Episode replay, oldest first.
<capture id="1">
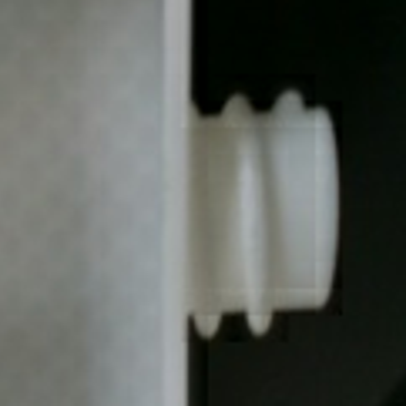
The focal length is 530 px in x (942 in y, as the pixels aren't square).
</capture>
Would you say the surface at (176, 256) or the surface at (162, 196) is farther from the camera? surface at (162, 196)
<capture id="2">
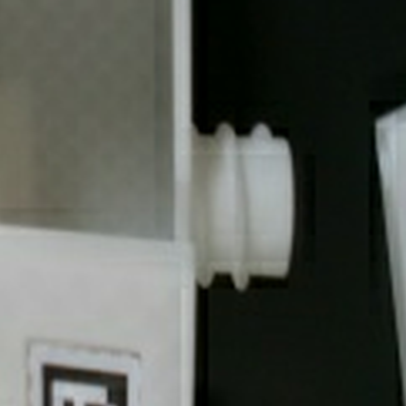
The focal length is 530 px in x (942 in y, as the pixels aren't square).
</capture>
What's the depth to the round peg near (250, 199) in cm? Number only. 13.2
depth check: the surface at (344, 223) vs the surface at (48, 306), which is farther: surface at (344, 223)
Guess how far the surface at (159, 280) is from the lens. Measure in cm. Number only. 11.6
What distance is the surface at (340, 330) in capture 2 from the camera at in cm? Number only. 17.8
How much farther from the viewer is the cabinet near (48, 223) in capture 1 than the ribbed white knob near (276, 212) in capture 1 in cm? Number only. 3.2
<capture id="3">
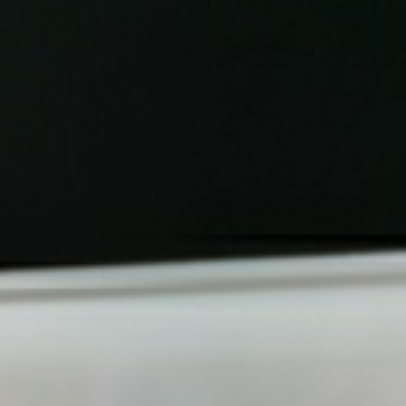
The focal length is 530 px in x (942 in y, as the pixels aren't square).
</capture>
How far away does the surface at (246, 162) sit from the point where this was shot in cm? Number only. 10.7
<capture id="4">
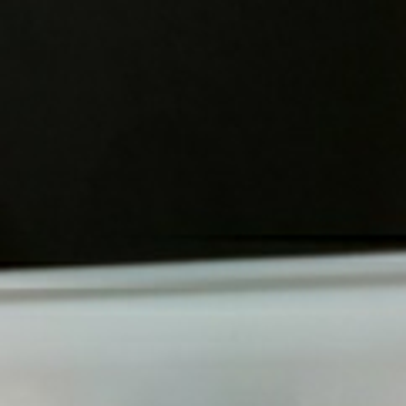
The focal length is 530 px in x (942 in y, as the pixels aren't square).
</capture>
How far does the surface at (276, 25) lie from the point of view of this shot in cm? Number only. 12.8
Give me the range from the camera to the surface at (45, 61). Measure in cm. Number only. 12.6
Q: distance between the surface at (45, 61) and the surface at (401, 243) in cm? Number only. 9.2
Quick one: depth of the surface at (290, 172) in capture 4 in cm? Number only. 13.3
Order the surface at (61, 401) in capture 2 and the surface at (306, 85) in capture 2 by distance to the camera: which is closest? surface at (61, 401) in capture 2
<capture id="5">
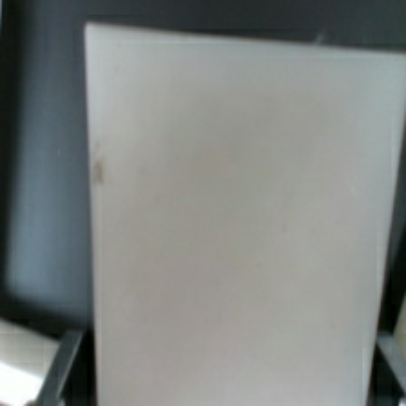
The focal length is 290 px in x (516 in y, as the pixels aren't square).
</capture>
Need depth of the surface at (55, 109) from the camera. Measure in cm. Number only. 22.0
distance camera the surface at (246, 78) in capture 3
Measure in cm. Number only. 10.4
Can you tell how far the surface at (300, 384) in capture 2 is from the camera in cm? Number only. 18.0
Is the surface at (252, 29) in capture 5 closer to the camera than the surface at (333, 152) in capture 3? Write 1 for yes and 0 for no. 0
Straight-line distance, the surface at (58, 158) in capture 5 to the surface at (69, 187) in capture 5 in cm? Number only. 1.5
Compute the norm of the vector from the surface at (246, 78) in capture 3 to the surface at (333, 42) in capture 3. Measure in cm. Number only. 1.7
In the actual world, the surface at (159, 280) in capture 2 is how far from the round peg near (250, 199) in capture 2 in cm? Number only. 2.8
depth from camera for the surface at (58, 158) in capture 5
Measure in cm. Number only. 22.7
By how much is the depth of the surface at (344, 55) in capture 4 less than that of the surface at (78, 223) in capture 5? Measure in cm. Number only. 10.6
